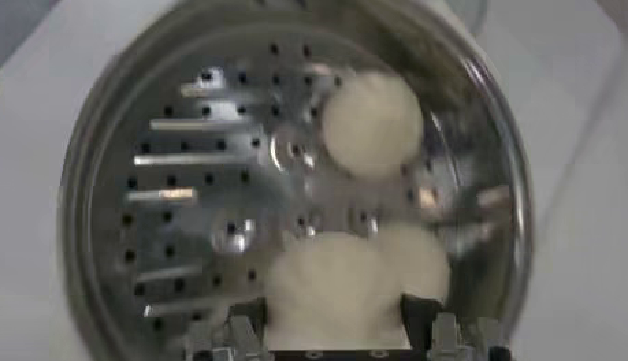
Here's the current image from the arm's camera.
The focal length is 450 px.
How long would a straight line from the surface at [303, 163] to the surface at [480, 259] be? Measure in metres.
0.144
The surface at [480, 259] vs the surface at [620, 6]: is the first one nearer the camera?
Yep.
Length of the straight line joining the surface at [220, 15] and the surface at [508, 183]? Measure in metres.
0.220
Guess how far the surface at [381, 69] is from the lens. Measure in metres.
0.352
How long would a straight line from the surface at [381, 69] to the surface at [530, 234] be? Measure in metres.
0.162
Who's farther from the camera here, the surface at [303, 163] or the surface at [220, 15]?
surface at [303, 163]
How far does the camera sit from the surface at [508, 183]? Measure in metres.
0.315
